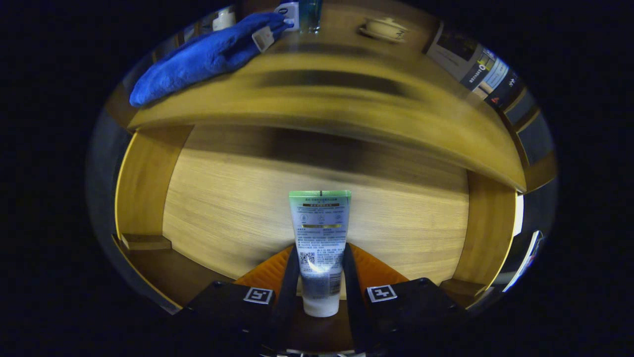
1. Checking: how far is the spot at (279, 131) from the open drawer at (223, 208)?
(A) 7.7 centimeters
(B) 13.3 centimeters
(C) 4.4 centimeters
B
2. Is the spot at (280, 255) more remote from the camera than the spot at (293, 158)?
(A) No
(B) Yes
A
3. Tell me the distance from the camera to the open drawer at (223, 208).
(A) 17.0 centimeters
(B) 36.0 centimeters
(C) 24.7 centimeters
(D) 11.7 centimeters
A
